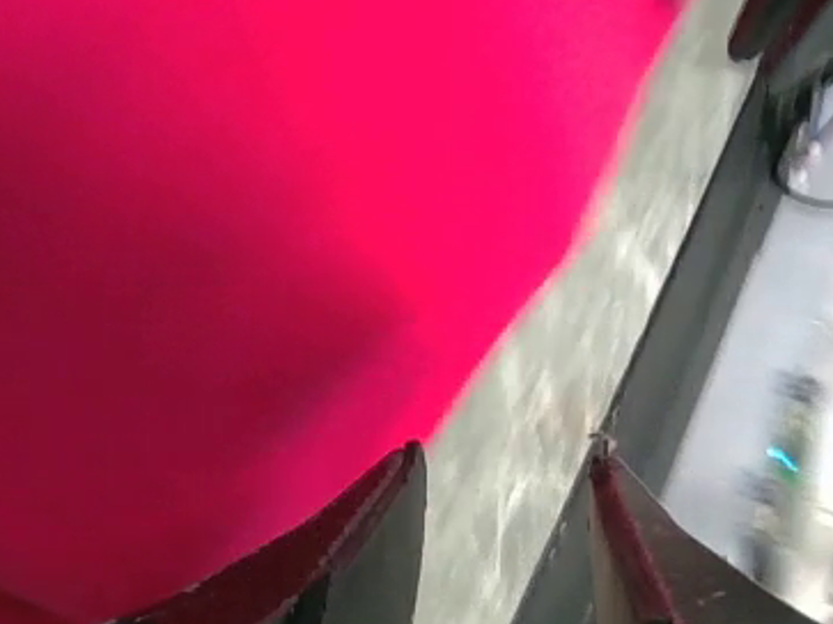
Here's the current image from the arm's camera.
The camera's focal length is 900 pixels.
Query: Are my fingertips within 30 millimetres of the red cloth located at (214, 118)? Return a boolean.
Result: False
